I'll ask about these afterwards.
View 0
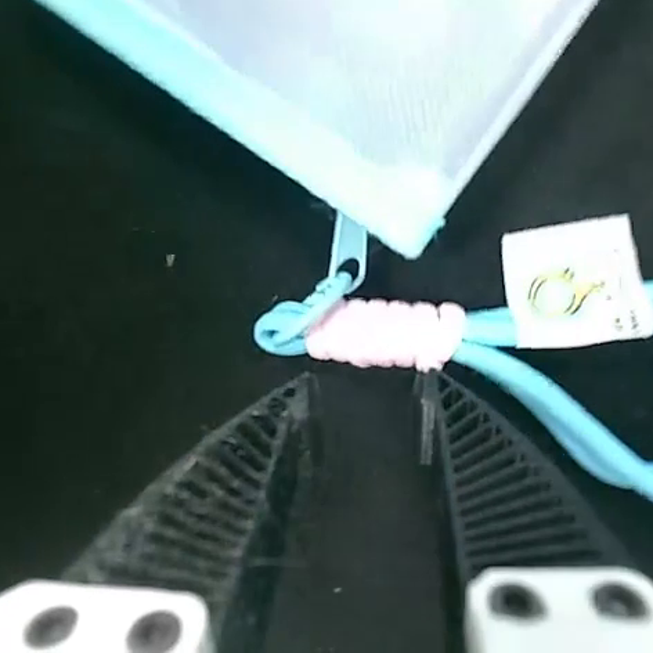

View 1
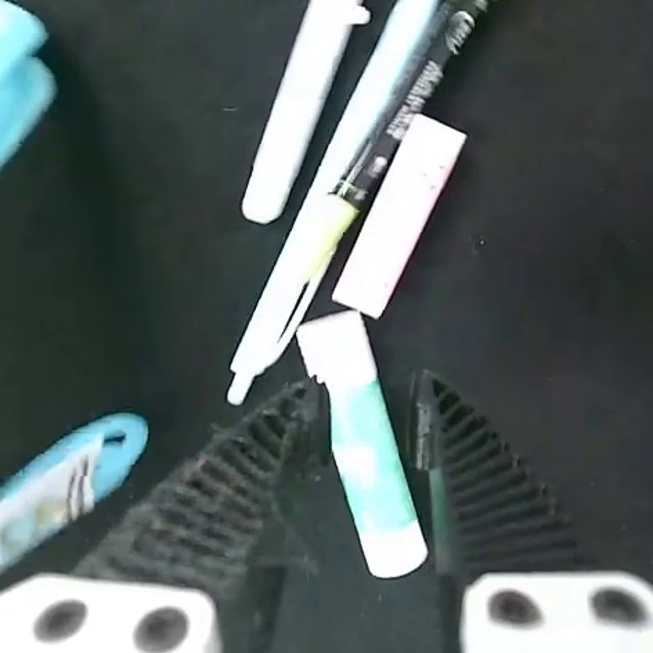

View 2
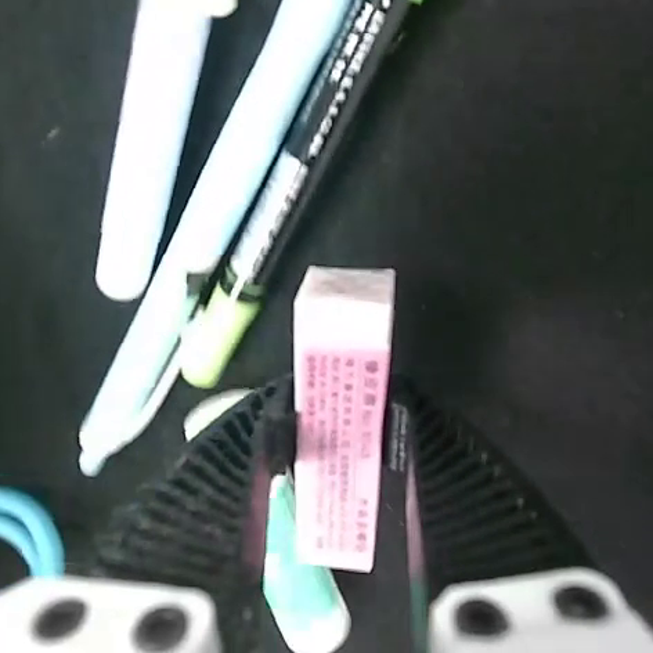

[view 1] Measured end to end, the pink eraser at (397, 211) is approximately 6.1 centimeters.
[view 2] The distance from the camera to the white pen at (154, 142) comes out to 12.8 centimeters.
